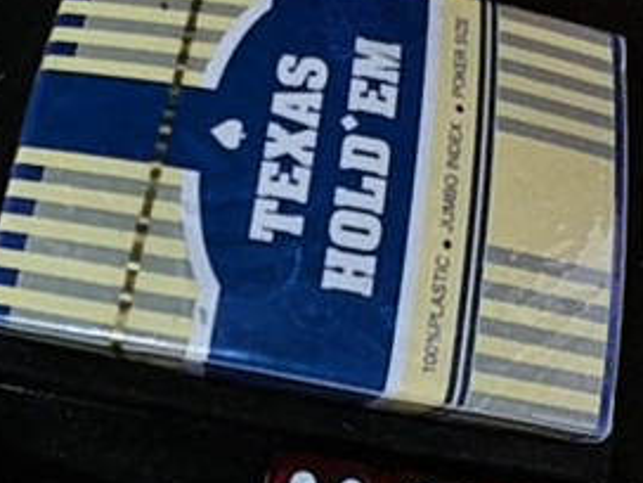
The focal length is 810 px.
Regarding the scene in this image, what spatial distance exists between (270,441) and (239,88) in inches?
2.07

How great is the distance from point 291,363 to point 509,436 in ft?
0.116

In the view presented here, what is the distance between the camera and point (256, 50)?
0.117m

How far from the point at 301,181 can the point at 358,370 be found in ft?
0.088

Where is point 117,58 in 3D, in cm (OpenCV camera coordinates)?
(-2.9, -2.7, 11.4)

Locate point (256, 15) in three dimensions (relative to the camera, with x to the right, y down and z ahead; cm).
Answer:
(-0.9, -3.4, 11.9)

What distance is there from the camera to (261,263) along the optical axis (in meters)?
0.108

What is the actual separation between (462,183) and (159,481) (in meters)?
0.063

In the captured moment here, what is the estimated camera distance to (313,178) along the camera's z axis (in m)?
0.112

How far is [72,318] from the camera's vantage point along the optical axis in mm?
103

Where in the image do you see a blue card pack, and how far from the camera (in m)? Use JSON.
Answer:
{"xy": [315, 216], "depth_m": 0.110}

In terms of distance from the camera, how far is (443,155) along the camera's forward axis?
0.115 m

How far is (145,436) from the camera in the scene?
121 millimetres

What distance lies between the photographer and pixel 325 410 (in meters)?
0.113

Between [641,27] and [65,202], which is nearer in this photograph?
[65,202]

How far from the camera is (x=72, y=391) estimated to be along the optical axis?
0.380 ft

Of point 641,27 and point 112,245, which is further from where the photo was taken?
point 641,27
